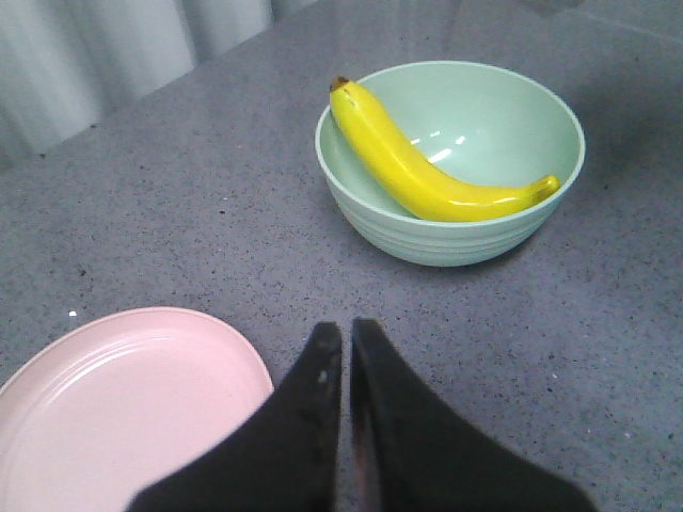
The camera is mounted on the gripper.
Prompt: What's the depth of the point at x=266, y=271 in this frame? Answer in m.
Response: It's about 0.433m away.

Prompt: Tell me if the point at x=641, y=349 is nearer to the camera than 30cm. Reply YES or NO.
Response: NO

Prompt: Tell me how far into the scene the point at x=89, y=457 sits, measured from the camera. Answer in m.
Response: Depth: 0.336m.

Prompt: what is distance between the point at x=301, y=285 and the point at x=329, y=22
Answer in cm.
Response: Approximately 45.4cm.

